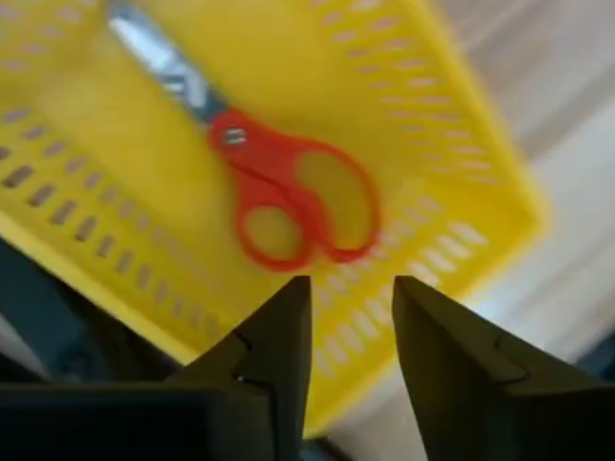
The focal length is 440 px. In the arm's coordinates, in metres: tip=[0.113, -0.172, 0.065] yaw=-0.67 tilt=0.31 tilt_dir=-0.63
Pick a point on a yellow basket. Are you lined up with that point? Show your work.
Yellow basket: at (32, 124)
Spot straight below the gripper: (290, 212)
Gap right in the image ~ -0.082 m
Gap up in the image ~ 0.039 m
Image right, in the arm's axes = (cos(yaw), sin(yaw)) = (cos(-0.67), sin(-0.67)) = (0.784, -0.621)
Image up, in the arm's axes = (-sin(yaw), cos(yaw)) = (0.621, 0.784)
Move = gap right * image right + gap up * image up = -0.082 * (0.784, -0.621) + 0.039 * (0.621, 0.784) = (-0.040, 0.081) m
Target = tip + move = (0.113, -0.172) + (-0.040, 0.081) = (0.073, -0.091) m
Distance to move = sqrt((-0.040)**2 + 0.081**2) = 0.090 m
Lined up (within 0.02 m)? 0.090 >= 0.02, so no
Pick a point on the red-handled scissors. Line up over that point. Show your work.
Red-handled scissors: at (262, 153)
Spot straight below the gripper: (290, 212)
Gap right in the image ~ -0.009 m
Gap up in the image ~ 0.025 m
Image right, in the arm's axes = (cos(yaw), sin(yaw)) = (cos(-0.67), sin(-0.67)) = (0.784, -0.621)
Image up, in the arm's axes = (-sin(yaw), cos(yaw)) = (0.621, 0.784)
Move = gap right * image right + gap up * image up = -0.009 * (0.784, -0.621) + 0.025 * (0.621, 0.784) = (0.008, 0.025) m
Target = tip + move = (0.113, -0.172) + (0.008, 0.025) = (0.121, -0.147) m
Distance to move = sqrt(0.008**2 + 0.025**2) = 0.026 m
Lined up already (within 0.02 m)? 0.026 >= 0.02, so no
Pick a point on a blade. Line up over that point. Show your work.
Blade: at (149, 45)
Spot straight below the gripper: (290, 212)
Gap right in the image ~ -0.045 m
Gap up in the image ~ 0.061 m
Image right, in the arm's axes = (cos(yaw), sin(yaw)) = (cos(-0.67), sin(-0.67)) = (0.784, -0.621)
Image up, in the arm's axes = (-sin(yaw), cos(yaw)) = (0.621, 0.784)
Move = gap right * image right + gap up * image up = -0.045 * (0.784, -0.621) + 0.061 * (0.621, 0.784) = (0.003, 0.076) m
Target = tip + move = (0.113, -0.172) + (0.003, 0.076) = (0.116, -0.096) m
Distance to move = sqrt(0.003**2 + 0.076**2) = 0.076 m
Lined up already (within 0.02 m)? 0.076 >= 0.02, so no
